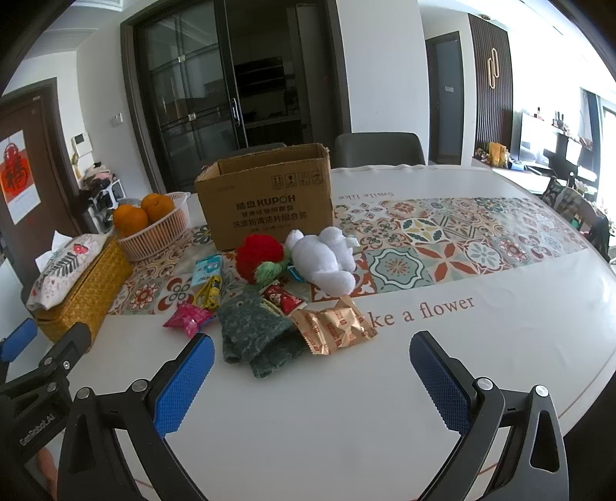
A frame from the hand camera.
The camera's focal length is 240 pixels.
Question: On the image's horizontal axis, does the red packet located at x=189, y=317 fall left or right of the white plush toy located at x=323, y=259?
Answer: left

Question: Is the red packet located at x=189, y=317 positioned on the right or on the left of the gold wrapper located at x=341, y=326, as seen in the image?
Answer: left

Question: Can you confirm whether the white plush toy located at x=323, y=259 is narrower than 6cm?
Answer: no

